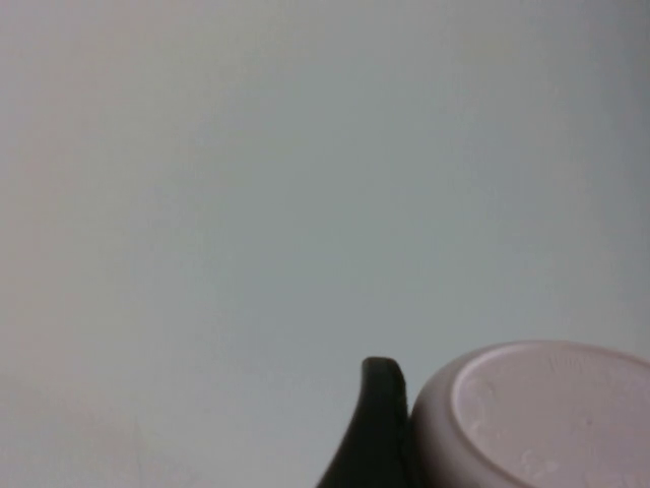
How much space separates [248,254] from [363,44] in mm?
211

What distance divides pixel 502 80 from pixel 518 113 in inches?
1.38

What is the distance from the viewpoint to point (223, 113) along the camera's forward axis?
1.700 feet

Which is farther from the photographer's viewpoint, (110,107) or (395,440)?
(110,107)

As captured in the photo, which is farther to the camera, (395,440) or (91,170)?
(91,170)

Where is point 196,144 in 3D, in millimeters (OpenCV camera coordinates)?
(-108, -87, 511)

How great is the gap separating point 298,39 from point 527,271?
12.28 inches

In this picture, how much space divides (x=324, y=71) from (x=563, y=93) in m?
0.25

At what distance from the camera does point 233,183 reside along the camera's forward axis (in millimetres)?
524

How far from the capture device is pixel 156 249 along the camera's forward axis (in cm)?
50.6

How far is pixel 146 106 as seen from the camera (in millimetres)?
495

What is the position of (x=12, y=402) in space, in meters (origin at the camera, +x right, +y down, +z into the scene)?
(-0.243, 0.117, 0.480)

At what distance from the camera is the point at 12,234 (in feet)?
1.56

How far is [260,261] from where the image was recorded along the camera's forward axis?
1.725 feet

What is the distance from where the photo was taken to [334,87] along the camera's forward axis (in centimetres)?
54.1

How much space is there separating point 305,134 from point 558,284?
0.30 metres

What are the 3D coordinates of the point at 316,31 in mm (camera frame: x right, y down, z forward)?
(-10, -188, 534)

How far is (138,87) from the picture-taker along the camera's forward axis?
491 mm

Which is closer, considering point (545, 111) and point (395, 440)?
point (395, 440)

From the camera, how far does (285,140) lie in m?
0.53

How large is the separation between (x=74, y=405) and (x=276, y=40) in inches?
13.40
